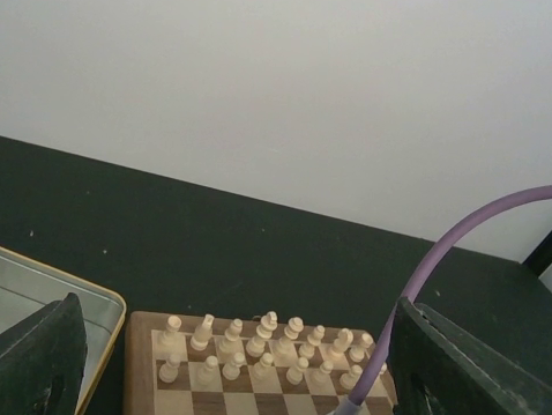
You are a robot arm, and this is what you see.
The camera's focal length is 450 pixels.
(1) How far forward is the board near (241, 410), measured from the fingertips along where the gripper points?
Solution: roughly 19.7 centimetres
(2) Q: in the gripper's own frame, how should the end effector translate to align with the board?
Solution: 0.0 centimetres to the right / 29.4 centimetres down
